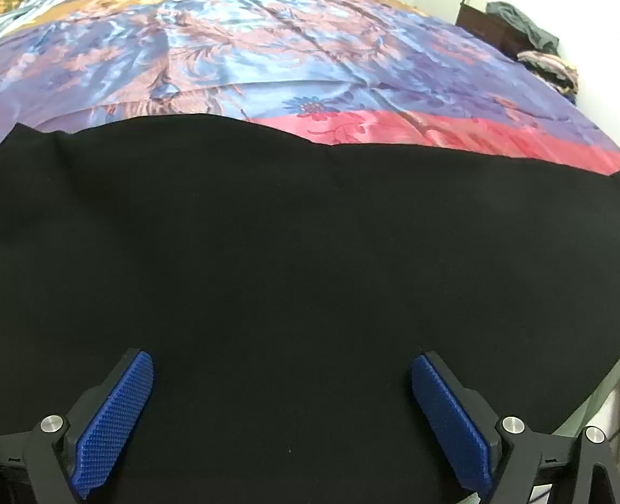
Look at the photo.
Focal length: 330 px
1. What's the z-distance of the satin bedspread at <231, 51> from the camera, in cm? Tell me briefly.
33 centimetres from the camera.
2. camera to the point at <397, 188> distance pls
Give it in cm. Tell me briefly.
Roughly 18 centimetres.
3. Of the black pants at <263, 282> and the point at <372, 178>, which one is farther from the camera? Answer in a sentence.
My answer is the point at <372, 178>.
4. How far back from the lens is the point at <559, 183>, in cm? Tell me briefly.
23 centimetres from the camera.
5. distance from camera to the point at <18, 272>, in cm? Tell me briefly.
Approximately 11 centimetres.
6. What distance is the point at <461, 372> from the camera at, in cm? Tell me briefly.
Close to 12 centimetres.
